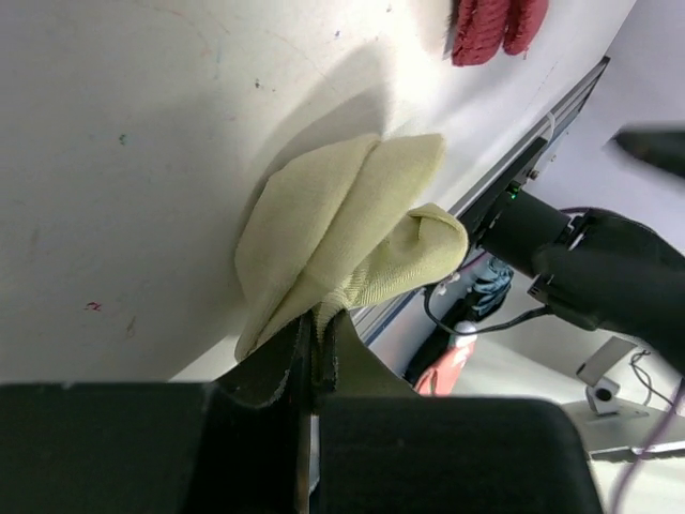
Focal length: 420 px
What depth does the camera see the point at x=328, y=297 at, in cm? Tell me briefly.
11.9 cm, roughly.
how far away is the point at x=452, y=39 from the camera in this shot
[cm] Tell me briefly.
Somewhere near 14.2 cm.
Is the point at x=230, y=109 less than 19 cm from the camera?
yes
